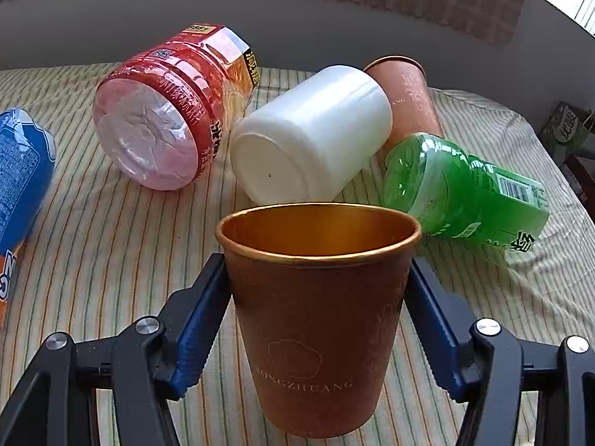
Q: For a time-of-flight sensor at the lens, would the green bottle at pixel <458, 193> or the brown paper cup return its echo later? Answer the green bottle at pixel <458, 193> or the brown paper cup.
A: The green bottle.
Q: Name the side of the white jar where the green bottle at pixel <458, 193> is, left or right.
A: Right.
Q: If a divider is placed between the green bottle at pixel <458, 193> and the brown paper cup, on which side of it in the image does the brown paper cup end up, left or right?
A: Left.
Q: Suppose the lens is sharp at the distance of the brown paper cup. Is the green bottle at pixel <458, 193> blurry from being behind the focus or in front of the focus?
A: Behind the focus.
